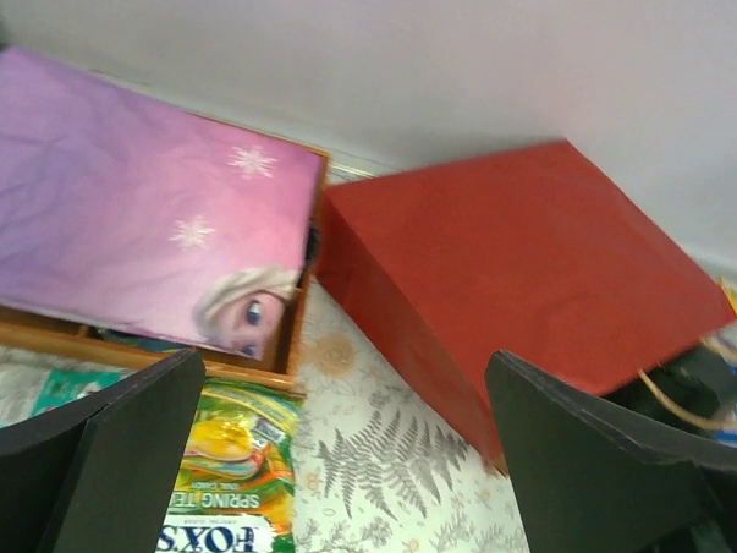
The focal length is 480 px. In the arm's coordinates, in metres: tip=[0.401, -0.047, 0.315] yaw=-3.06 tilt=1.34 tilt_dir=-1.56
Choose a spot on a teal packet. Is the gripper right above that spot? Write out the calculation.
Teal packet: pixel (3, 394)
Going straight down, the gripper lands at: (246, 466)
Gap right in the image ≈ -0.188 m
Gap up in the image ≈ 0.044 m
Image right, in the arm's axes = (cos(yaw), sin(yaw)) = (cos(-3.06), sin(-3.06)) = (-0.997, -0.082)
Image up, in the arm's axes = (-sin(yaw), cos(yaw)) = (0.082, -0.997)
Move = gap right × image right + gap up × image up = -0.188 × (-0.997, -0.082) + 0.044 × (0.082, -0.997) = (0.191, -0.028) m
Target = tip + move = (0.401, -0.047) + (0.191, -0.028) = (0.592, -0.075) m
Length of the move = √(0.191² + (-0.028)²) = 0.193 m
Lined up (within 0.02 m)? 0.193 ≥ 0.02, so no
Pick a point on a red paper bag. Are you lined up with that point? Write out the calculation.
Red paper bag: pixel (518, 251)
Going straight down, the gripper lands at: (246, 466)
Gap right in the image ≈ 0.196 m
Gap up in the image ≈ 0.165 m
Image right, in the arm's axes = (cos(yaw), sin(yaw)) = (cos(-3.06), sin(-3.06)) = (-0.997, -0.082)
Image up, in the arm's axes = (-sin(yaw), cos(yaw)) = (0.082, -0.997)
Move = gap right × image right + gap up × image up = 0.196 × (-0.997, -0.082) + 0.165 × (0.082, -0.997) = (-0.182, -0.181) m
Target = tip + move = (0.401, -0.047) + (-0.182, -0.181) = (0.219, -0.228) m
Length of the move = √((-0.182)² + (-0.181)²) = 0.257 m
Lined up (within 0.02 m)? 0.257 ≥ 0.02, so no
